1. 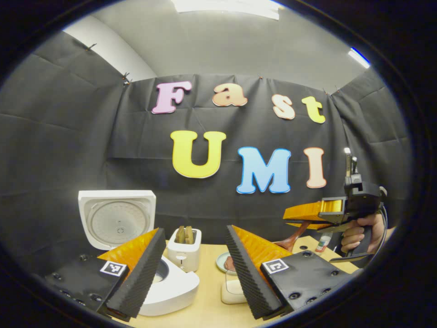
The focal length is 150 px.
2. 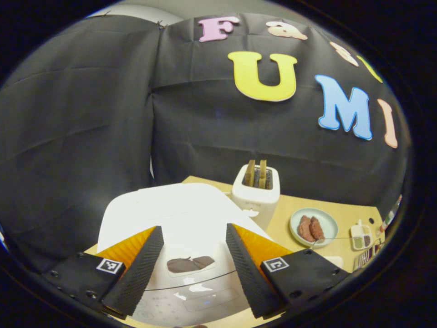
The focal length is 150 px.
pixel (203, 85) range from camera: 26 inches
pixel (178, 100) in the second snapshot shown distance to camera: 28 inches
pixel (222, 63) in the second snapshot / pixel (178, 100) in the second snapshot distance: 13 inches
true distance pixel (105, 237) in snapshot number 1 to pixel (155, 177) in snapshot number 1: 23 inches
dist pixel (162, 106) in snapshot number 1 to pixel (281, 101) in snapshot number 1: 35 inches
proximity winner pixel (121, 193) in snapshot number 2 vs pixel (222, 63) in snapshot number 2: Pixel (222, 63) in snapshot number 2
